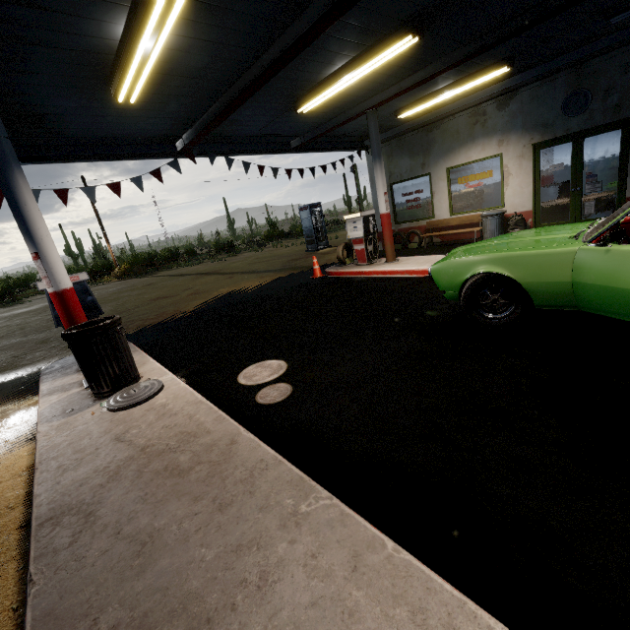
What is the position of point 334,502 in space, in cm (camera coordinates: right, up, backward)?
(11, -109, -183)

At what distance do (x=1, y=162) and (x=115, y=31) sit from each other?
2051 millimetres

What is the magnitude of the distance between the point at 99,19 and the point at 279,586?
17.7 feet

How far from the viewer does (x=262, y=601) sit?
1417mm

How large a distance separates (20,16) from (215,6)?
6.42 feet

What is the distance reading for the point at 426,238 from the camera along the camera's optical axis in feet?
39.3

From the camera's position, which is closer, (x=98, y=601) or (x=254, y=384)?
(x=98, y=601)

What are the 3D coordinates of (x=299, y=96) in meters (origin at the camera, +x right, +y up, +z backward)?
(-0.33, 4.65, -6.72)

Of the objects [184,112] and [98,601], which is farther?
[184,112]

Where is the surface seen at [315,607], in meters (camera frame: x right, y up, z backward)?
(0.00, -1.26, -1.35)

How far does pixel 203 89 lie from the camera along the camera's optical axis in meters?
5.49

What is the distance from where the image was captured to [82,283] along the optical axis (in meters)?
4.88

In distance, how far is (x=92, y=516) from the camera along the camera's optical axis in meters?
2.12

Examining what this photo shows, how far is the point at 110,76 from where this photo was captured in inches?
179

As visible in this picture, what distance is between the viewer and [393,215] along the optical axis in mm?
12711

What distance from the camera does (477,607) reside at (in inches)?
48.9

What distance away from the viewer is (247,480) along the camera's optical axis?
7.00 ft

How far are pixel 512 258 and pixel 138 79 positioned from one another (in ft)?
18.4

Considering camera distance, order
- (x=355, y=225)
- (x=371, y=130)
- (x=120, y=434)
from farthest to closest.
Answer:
(x=355, y=225), (x=371, y=130), (x=120, y=434)

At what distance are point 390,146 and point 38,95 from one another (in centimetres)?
1043

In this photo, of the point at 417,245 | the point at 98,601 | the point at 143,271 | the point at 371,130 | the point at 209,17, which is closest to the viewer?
the point at 98,601

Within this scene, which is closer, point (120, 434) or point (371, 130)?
point (120, 434)

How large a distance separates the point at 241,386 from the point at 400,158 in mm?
11028
